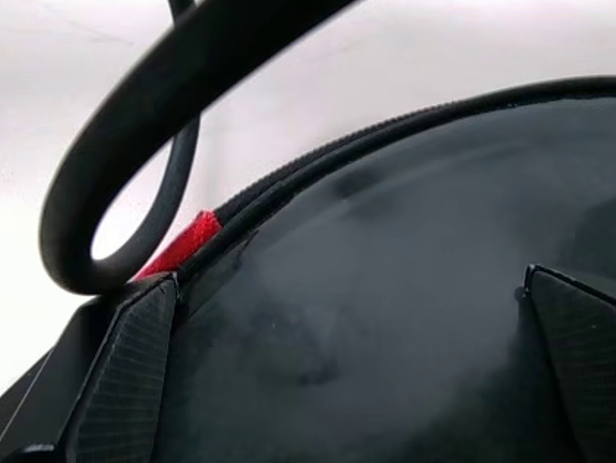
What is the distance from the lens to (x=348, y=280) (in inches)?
4.09

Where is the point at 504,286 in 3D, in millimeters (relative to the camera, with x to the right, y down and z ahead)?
(35, 10, 104)

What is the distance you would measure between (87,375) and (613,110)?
0.122m

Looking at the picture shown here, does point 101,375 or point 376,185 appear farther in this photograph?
point 376,185

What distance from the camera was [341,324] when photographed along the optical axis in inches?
3.98

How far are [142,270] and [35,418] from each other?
4.4 cm

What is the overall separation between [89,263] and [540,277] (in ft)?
0.233

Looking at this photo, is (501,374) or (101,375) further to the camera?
(501,374)

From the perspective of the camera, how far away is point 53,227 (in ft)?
0.227

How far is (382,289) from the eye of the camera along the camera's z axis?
104 millimetres

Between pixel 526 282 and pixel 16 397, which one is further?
pixel 526 282

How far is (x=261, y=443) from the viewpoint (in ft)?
0.302

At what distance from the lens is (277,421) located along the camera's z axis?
0.094m

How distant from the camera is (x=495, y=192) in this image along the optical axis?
114mm

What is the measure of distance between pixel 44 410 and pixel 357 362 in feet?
0.177

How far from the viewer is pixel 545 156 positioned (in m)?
0.121

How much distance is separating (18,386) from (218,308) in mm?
39

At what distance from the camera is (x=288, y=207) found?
0.107 metres

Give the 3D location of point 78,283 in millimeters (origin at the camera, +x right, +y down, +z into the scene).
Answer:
(-32, 7, 78)

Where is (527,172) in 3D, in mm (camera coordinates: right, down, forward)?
(44, -12, 118)
